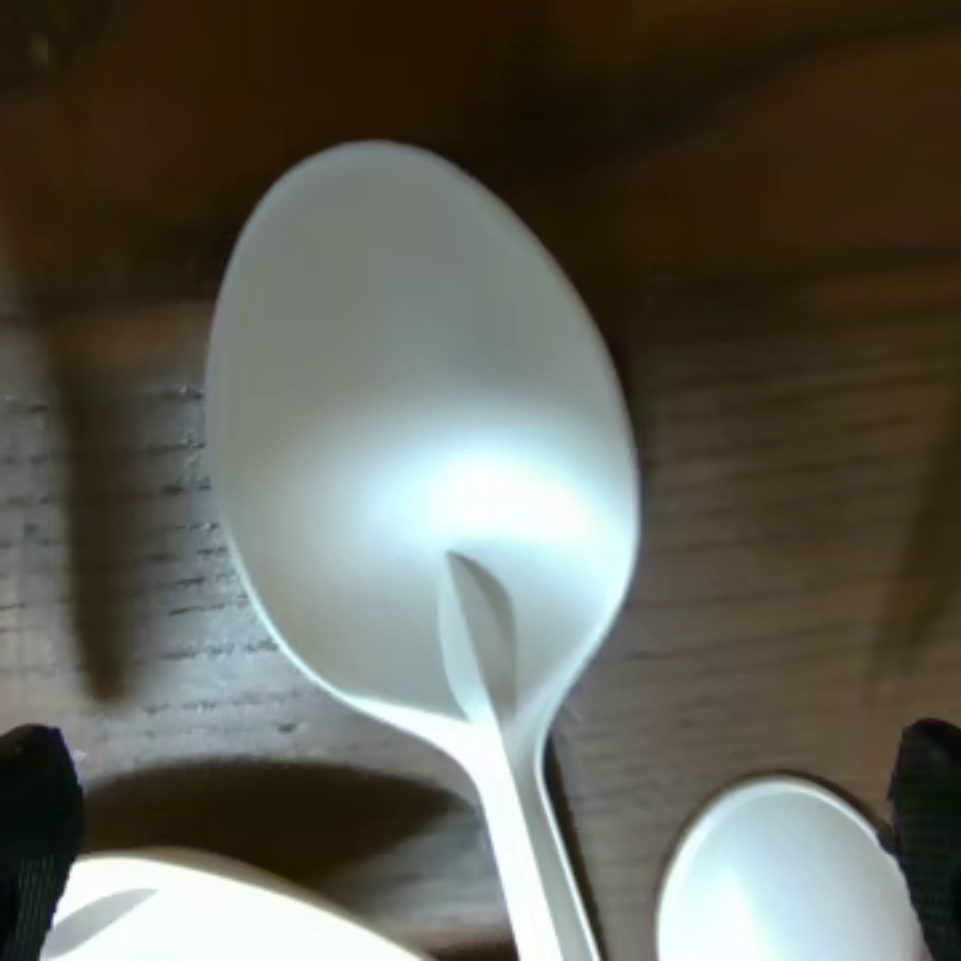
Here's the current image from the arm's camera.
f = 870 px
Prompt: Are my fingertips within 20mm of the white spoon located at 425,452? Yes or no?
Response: no

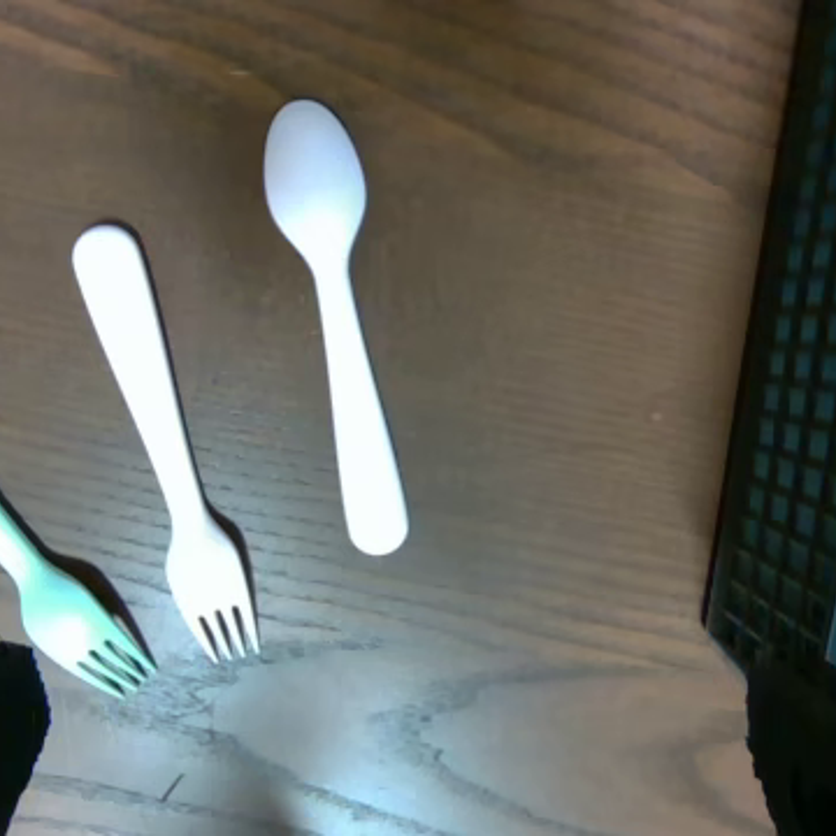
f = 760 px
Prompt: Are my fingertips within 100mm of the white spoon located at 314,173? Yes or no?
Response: no

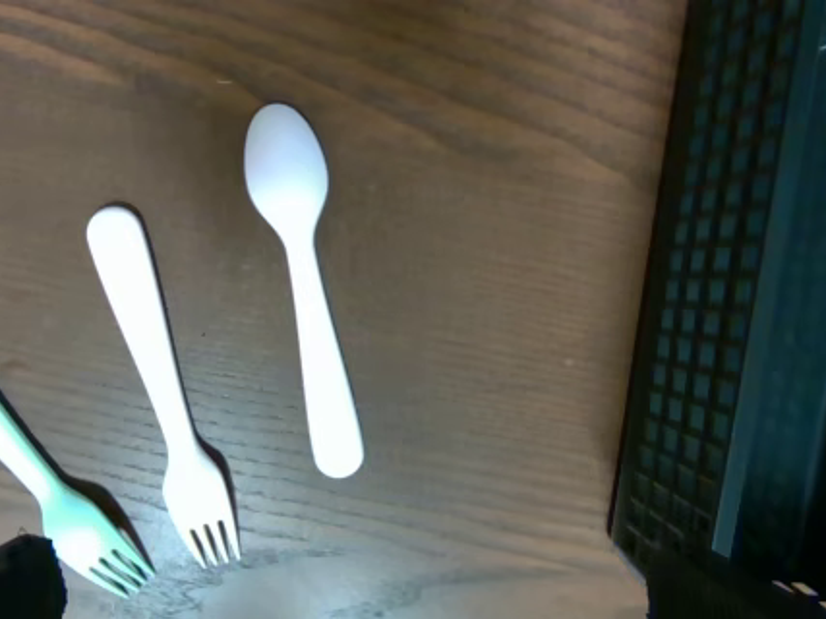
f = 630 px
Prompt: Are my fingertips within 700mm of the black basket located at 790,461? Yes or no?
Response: yes

